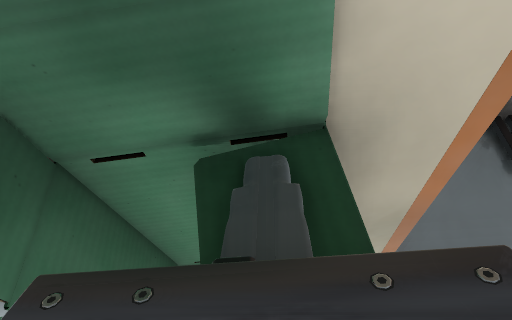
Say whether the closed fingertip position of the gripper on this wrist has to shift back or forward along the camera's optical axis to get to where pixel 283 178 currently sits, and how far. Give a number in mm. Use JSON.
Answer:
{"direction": "back", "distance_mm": 27}

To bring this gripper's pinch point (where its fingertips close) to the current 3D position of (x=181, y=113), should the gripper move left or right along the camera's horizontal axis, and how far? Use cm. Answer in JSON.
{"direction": "left", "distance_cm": 4.5}

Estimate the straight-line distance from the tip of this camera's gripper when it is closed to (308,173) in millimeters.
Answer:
22

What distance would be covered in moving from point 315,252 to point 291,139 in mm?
65

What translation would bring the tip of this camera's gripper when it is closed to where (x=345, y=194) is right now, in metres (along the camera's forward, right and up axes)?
(-0.004, 0.038, -0.010)

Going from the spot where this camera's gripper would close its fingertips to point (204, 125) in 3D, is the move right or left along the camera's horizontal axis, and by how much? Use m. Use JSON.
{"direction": "left", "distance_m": 0.034}

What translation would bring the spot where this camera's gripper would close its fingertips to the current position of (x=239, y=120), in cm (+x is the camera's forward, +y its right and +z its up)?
(1.3, -1.5, 2.8)

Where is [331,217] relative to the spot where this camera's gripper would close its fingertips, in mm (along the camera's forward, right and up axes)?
(-9, 30, -20)

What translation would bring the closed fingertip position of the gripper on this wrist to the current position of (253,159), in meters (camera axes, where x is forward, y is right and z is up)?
(-0.008, -0.007, 0.007)

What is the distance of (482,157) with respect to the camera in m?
1.332

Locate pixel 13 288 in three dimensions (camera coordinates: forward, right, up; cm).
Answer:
(15.7, -11.7, -6.2)

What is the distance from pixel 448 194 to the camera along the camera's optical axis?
126.0 cm

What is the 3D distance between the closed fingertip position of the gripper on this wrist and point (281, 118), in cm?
3.3

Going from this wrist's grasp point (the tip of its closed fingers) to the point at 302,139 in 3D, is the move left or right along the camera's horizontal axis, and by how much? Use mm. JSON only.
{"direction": "right", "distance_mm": 20}

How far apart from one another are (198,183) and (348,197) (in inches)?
3.11

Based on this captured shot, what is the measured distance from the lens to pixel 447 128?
197 mm

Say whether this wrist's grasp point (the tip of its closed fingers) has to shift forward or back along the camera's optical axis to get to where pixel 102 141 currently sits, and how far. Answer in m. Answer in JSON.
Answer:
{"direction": "forward", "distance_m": 0.021}

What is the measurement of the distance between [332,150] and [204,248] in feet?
0.273

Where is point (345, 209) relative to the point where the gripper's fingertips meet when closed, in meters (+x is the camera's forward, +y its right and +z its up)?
(-0.008, 0.037, -0.017)

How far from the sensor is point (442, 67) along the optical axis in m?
0.158
